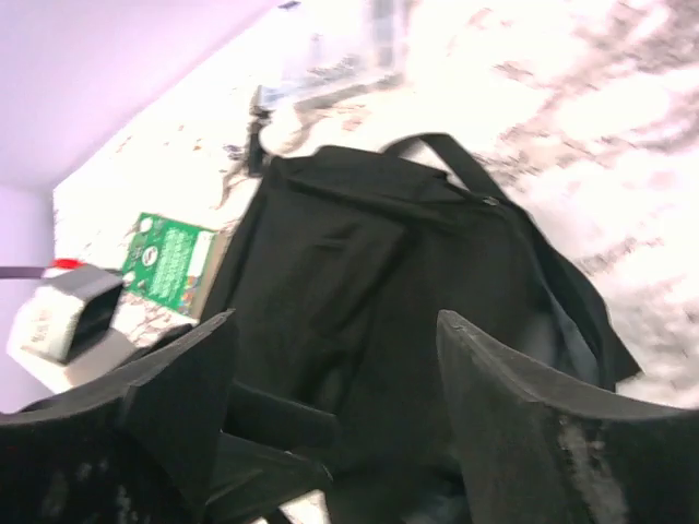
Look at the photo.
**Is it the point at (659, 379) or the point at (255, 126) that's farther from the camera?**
the point at (255, 126)

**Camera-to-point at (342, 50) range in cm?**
54.9 cm

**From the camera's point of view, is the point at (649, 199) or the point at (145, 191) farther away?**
the point at (145, 191)

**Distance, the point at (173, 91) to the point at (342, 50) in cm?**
35.5 cm

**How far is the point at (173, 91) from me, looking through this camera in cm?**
73.9 cm

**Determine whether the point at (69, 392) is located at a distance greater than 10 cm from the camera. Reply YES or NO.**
NO

